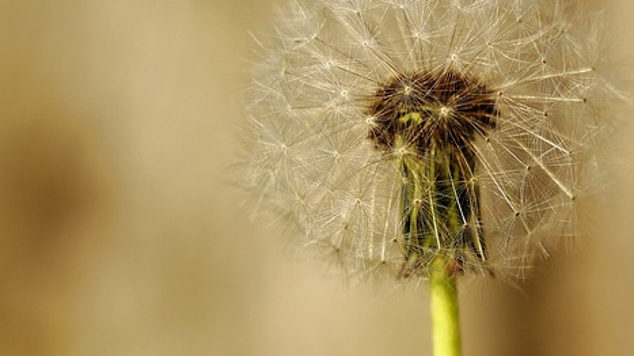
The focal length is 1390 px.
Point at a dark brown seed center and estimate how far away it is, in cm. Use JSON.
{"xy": [432, 110], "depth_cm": 16.0}
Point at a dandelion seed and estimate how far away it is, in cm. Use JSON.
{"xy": [426, 116], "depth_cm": 16.0}
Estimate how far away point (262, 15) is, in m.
0.213
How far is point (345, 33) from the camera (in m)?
0.177
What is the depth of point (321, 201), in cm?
17.2
